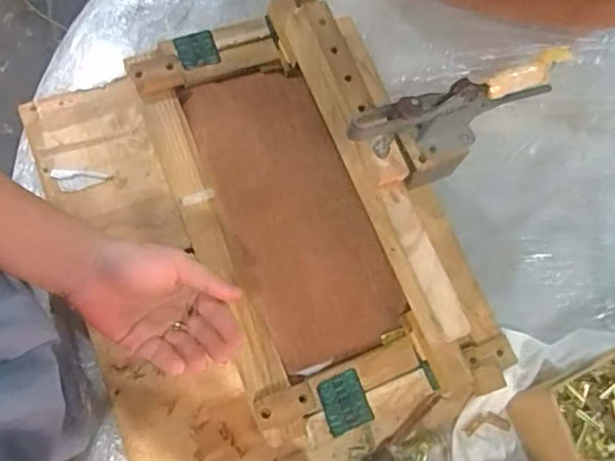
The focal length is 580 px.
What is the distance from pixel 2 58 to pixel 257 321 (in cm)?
147.1

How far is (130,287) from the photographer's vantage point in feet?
1.558

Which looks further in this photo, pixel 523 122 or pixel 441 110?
pixel 523 122

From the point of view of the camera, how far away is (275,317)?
0.614 meters

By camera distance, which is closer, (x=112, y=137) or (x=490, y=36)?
(x=112, y=137)

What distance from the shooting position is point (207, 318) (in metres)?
0.495

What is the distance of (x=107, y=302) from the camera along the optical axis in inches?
18.59

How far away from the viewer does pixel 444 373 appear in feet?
1.967

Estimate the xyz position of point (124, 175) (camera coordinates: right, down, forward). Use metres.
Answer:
(-0.223, -0.066, 0.703)

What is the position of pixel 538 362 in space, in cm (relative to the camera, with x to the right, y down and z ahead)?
(27.1, 15.5, 67.6)

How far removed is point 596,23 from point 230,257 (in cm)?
61.7

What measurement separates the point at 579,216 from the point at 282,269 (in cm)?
40.7

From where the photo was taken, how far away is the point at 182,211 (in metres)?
0.651

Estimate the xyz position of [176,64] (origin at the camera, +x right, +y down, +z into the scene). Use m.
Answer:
(-0.157, -0.199, 0.694)

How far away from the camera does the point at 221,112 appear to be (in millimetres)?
684

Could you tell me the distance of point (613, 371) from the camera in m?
0.653

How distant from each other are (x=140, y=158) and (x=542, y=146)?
52.6 centimetres

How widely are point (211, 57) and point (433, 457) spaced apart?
21.17 inches

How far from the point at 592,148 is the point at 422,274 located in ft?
1.240

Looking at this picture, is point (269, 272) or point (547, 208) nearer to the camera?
point (269, 272)

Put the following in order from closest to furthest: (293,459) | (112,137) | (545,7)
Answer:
(293,459), (112,137), (545,7)

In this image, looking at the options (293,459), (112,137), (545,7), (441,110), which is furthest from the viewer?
(545,7)

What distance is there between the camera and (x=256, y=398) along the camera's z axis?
1.913 ft
